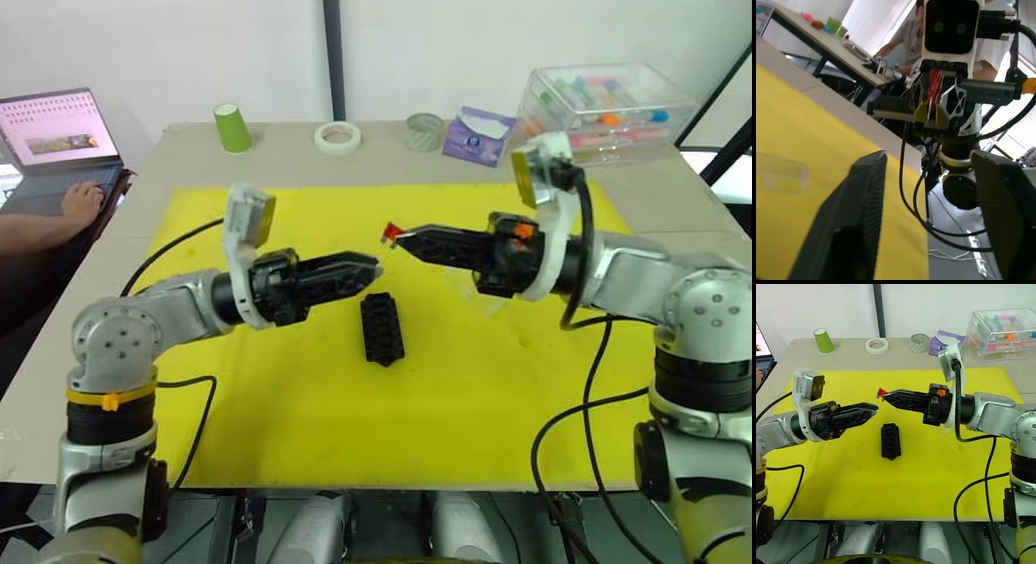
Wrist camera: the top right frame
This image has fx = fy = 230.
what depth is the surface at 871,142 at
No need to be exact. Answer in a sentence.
The distance between the camera and the surface at 871,142 comes out to 0.58 meters.

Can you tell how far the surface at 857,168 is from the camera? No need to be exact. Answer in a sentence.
Seen from the camera, the surface at 857,168 lies at a depth of 0.08 meters.

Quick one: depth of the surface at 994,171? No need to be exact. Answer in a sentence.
Seen from the camera, the surface at 994,171 lies at a depth of 0.07 meters.

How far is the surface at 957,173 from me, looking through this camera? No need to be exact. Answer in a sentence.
In this image, the depth of the surface at 957,173 is roughly 0.34 meters.

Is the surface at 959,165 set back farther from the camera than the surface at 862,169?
yes

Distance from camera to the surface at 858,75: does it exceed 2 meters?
no

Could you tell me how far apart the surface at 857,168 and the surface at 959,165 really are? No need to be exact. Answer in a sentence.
The Euclidean distance from the surface at 857,168 to the surface at 959,165 measures 0.28 meters.

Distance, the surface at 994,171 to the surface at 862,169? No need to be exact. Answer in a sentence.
The surface at 862,169 lies at a distance from the surface at 994,171 of about 0.04 meters.

